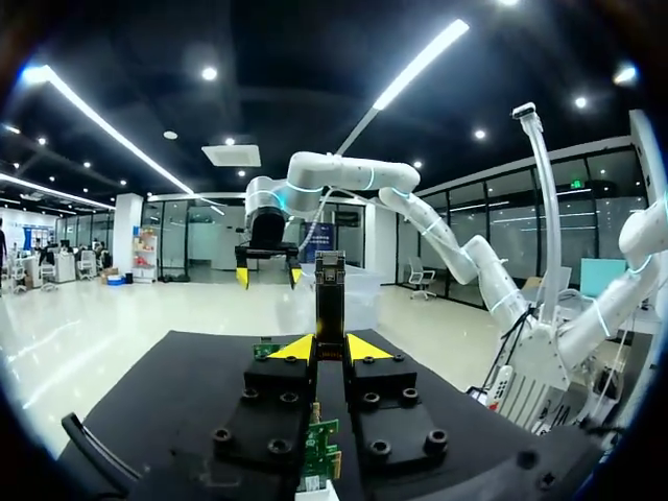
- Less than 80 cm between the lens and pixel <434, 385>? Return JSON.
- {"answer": true}
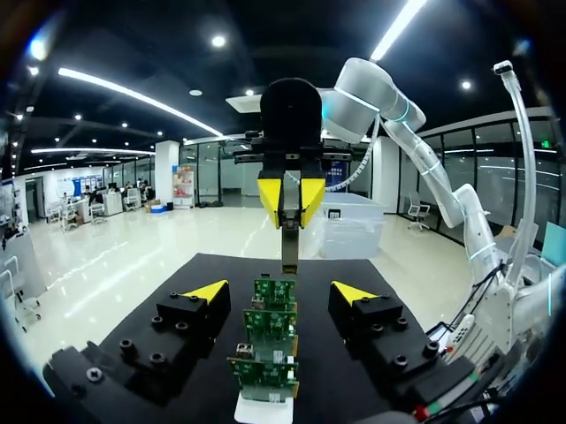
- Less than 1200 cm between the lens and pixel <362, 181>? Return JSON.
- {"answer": true}
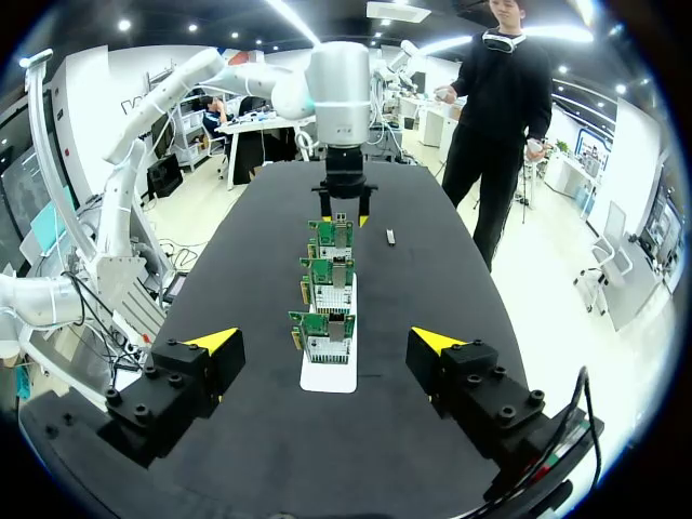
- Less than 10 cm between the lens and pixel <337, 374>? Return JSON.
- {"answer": false}
